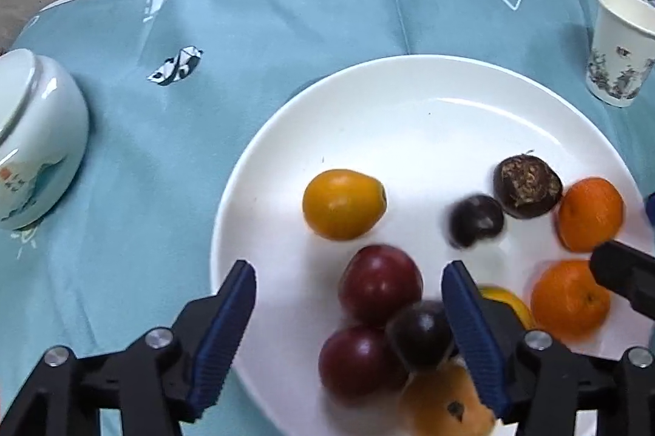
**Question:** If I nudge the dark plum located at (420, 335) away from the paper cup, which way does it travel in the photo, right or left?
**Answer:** left

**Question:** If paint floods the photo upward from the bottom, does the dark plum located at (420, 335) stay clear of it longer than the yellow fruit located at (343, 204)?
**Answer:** no

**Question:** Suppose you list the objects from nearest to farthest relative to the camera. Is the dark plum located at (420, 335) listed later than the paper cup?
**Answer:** no

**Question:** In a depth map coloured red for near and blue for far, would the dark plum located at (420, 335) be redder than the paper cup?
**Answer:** yes

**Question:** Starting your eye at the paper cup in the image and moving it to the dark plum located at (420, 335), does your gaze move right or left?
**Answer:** left

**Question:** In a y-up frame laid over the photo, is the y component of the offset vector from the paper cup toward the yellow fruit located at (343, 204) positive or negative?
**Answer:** negative

